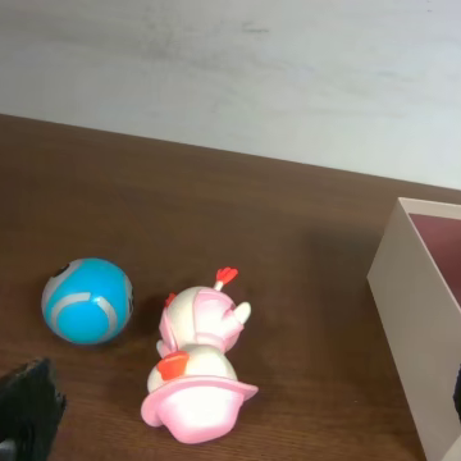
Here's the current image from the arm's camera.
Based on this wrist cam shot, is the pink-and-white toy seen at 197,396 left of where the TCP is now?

Yes

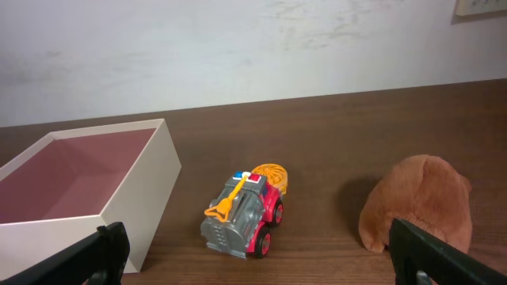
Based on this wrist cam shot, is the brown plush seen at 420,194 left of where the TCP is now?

No

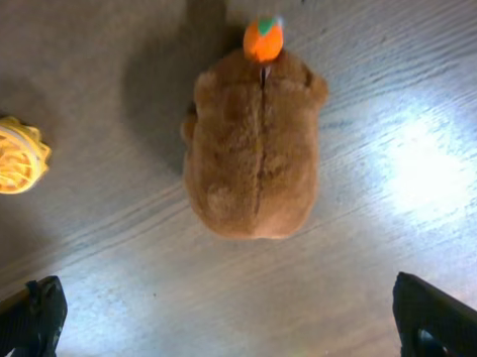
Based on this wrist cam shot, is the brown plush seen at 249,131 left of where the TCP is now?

No

